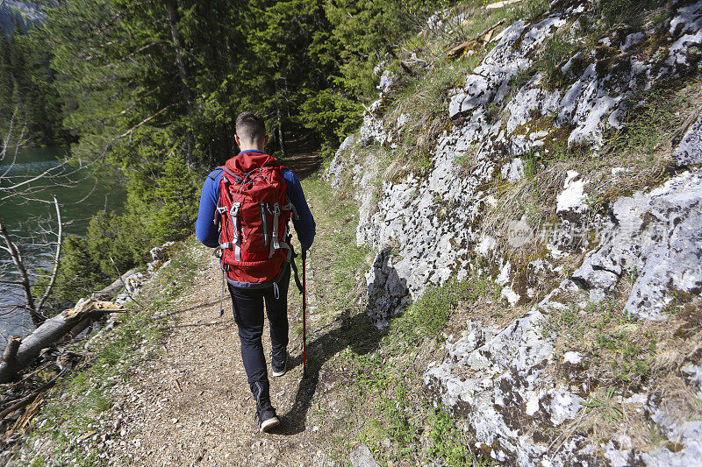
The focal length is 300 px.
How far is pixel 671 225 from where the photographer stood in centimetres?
201

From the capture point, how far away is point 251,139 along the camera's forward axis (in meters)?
2.81

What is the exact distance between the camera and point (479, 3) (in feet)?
29.5

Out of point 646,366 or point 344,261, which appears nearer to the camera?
point 646,366

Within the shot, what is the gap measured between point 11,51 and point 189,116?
1894 inches

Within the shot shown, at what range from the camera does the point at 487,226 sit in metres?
3.41

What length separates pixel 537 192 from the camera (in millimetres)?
3053

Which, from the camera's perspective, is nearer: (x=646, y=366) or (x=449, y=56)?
(x=646, y=366)

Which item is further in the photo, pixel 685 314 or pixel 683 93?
pixel 683 93

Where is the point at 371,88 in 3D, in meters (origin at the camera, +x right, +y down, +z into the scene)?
(0.74, -5.19, 10.77)

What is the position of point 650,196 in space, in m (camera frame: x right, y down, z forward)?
(2.27, -0.28, 2.27)

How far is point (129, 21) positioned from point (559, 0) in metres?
11.3

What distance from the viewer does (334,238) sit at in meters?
7.16

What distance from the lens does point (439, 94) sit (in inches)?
206

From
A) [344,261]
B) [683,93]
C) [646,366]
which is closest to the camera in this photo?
[646,366]

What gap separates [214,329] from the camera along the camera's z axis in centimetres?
488

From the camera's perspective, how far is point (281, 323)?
326 cm

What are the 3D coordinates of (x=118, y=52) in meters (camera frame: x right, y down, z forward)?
(-7.20, -5.63, 9.31)

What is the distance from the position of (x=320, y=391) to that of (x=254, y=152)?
103 inches

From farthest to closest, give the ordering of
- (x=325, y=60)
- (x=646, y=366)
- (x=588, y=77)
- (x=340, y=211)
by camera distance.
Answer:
(x=325, y=60)
(x=340, y=211)
(x=588, y=77)
(x=646, y=366)

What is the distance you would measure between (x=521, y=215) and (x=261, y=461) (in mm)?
3464

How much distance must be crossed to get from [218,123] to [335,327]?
10.0 meters

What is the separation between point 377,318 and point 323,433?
1.50 meters
